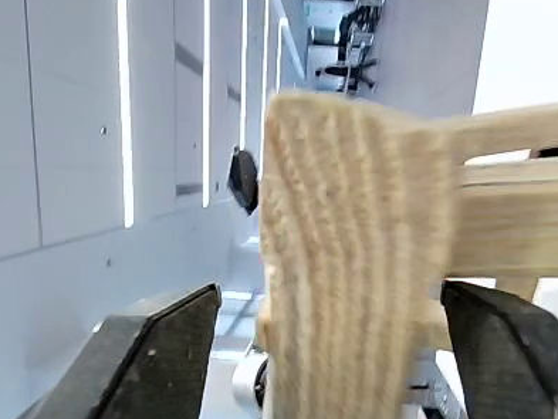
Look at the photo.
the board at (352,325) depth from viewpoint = 9 cm
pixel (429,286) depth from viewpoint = 8 cm
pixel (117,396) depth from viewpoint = 6 cm
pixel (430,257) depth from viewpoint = 8 cm
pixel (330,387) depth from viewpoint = 9 cm
